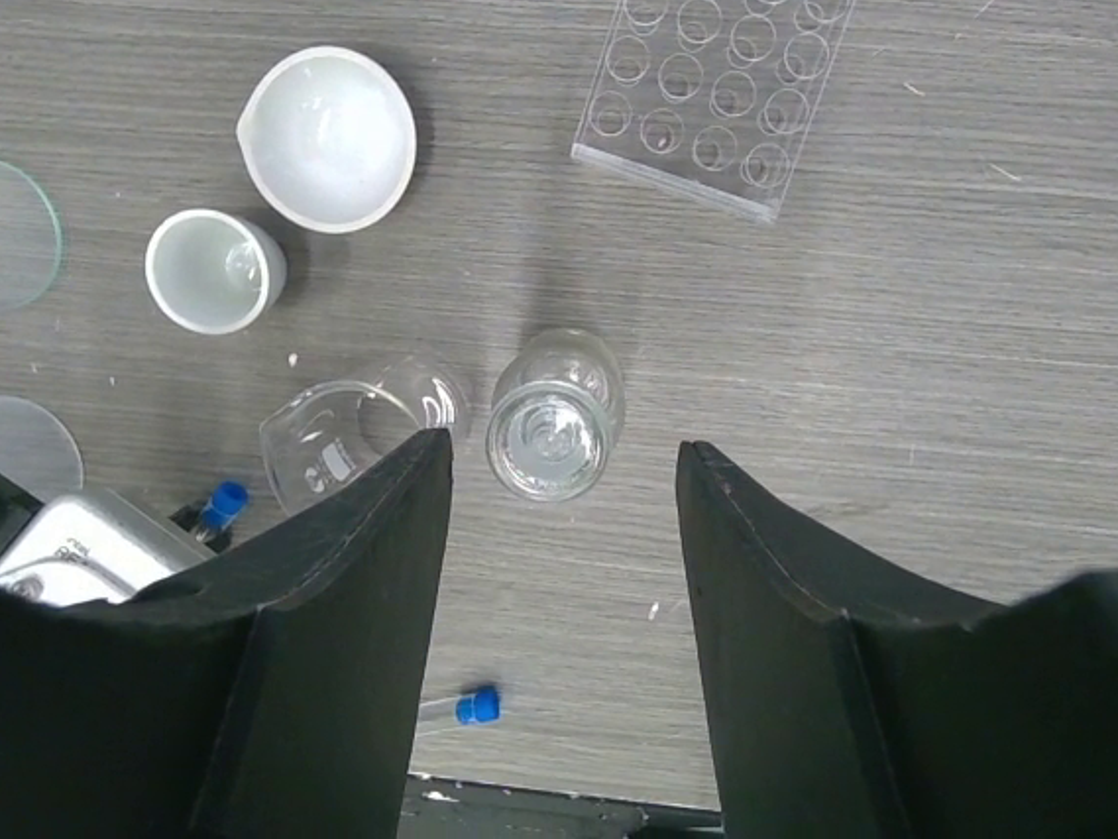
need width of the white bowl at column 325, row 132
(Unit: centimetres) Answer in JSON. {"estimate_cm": 6.4}
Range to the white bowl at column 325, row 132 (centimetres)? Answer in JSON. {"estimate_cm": 28.5}
